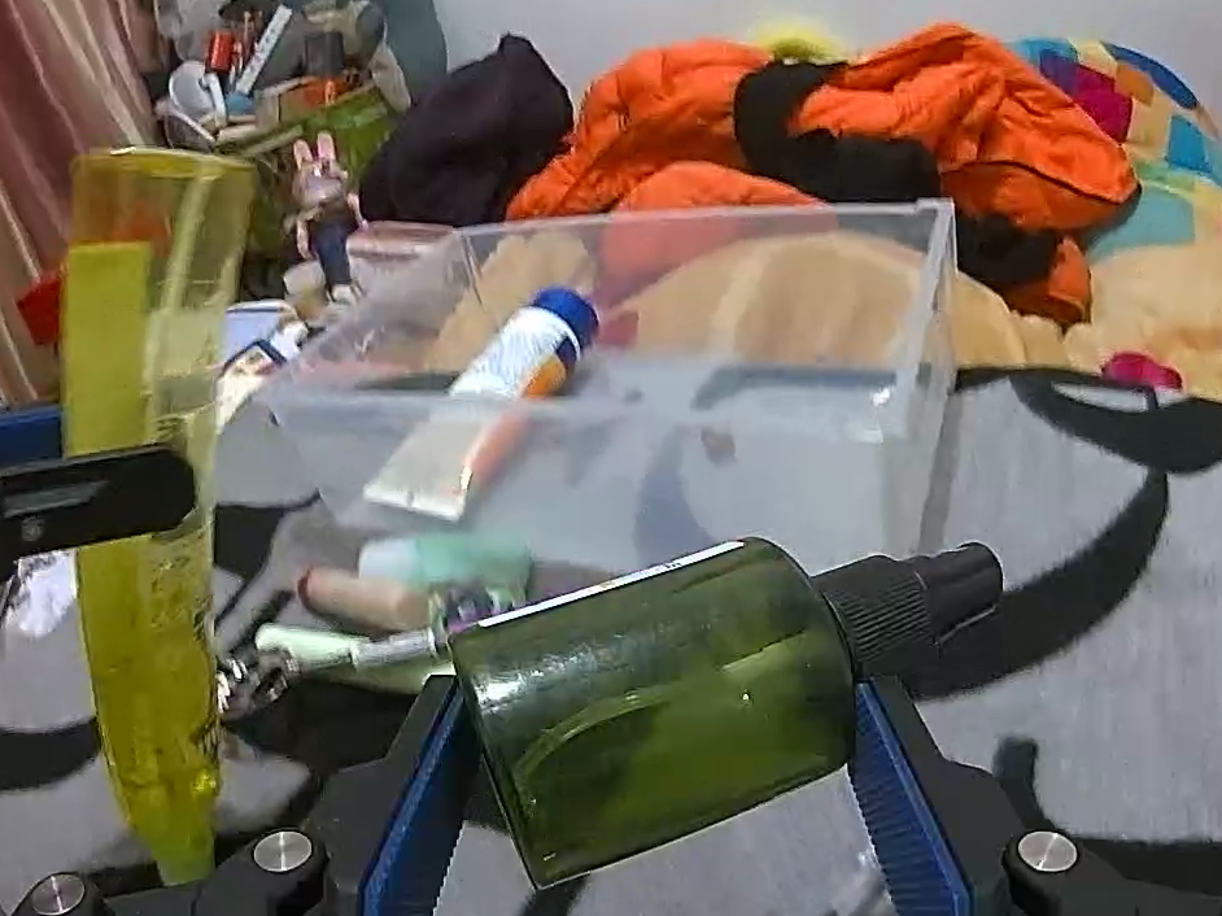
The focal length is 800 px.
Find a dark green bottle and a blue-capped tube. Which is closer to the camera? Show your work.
Dark green bottle: at (659, 701), depth ~ 10.1 cm
Blue-capped tube: at (516, 363), depth ~ 35.7 cm
Comparison: 10.1 < 35.7
Answer: dark green bottle
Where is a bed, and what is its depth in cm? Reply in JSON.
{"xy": [1126, 623], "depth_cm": 21.9}
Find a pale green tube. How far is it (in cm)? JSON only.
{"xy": [445, 565], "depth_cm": 28.7}
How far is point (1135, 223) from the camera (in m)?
0.672
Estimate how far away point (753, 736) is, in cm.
10.4
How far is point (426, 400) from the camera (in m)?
0.259
